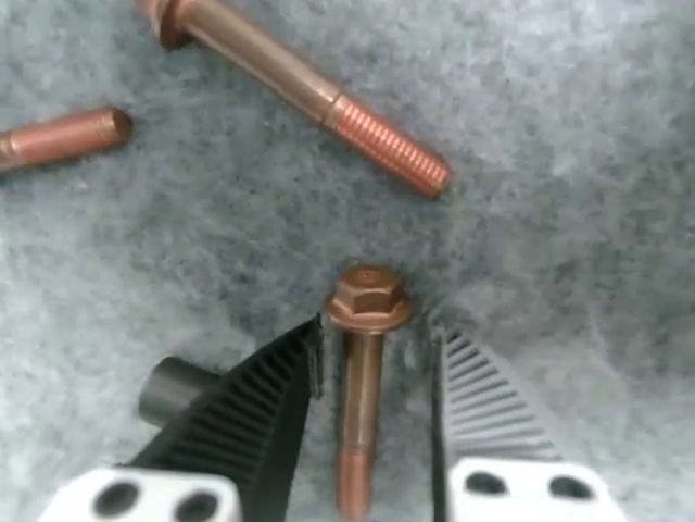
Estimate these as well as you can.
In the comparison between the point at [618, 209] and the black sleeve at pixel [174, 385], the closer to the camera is the point at [618, 209].
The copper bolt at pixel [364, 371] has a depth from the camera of 11.7 centimetres.
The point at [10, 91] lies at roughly 11.4 centimetres from the camera.
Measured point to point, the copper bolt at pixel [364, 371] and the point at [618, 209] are 6.5 centimetres apart.
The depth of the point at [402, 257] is 11.2 centimetres.
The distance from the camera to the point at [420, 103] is 10.1 centimetres.
